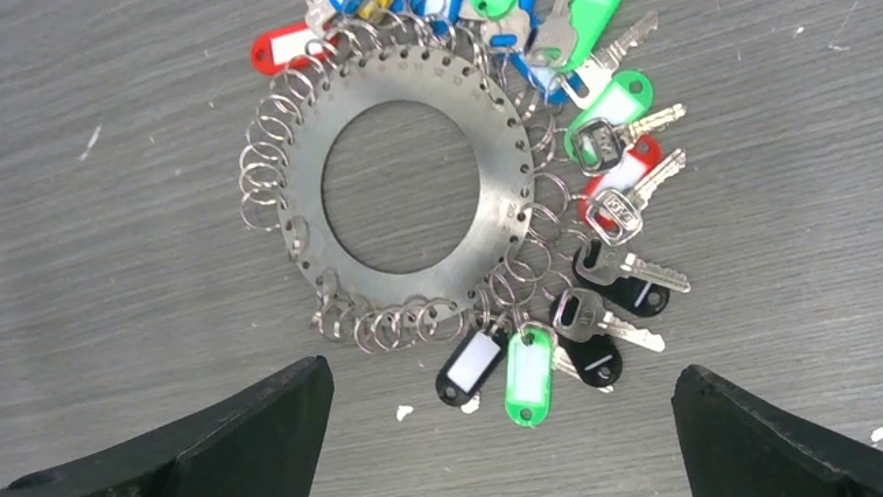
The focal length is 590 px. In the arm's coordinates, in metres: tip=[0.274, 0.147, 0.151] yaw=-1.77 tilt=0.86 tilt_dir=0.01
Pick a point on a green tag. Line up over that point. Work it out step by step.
Green tag: pixel (528, 354)
Where the gripper would land: (573, 333)
Offset right in the image ≈ -0.021 m
Offset up in the image ≈ -0.010 m
Image right, in the arm's axes = (cos(yaw), sin(yaw)) = (cos(-1.77), sin(-1.77)) = (-0.198, -0.980)
Image up, in the arm's axes = (-sin(yaw), cos(yaw)) = (0.980, -0.198)
Move = offset right * image right + offset up * image up = -0.021 * (-0.198, -0.980) + (-0.010) * (0.980, -0.198) = (-0.006, 0.023) m
Goal = tip + move = (0.274, 0.147) + (-0.006, 0.023) = (0.268, 0.170) m
Distance to move = sqrt((-0.006)^2 + 0.023^2) = 0.024 m
Lined up before the move (within 0.02 m)? 0.024 >= 0.02, so no
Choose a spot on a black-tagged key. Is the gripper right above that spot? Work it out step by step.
Black-tagged key: pixel (481, 352)
Where the gripper would land: (573, 333)
Offset right in the image ≈ -0.045 m
Offset up in the image ≈ -0.010 m
Image right, in the arm's axes = (cos(yaw), sin(yaw)) = (cos(-1.77), sin(-1.77)) = (-0.198, -0.980)
Image up, in the arm's axes = (-sin(yaw), cos(yaw)) = (0.980, -0.198)
Move = offset right * image right + offset up * image up = -0.045 * (-0.198, -0.980) + (-0.010) * (0.980, -0.198) = (-0.001, 0.046) m
Goal = tip + move = (0.274, 0.147) + (-0.001, 0.046) = (0.273, 0.193) m
Distance to move = sqrt((-0.001)^2 + 0.046^2) = 0.046 m
Lined up (within 0.02 m)? 0.046 >= 0.02, so no
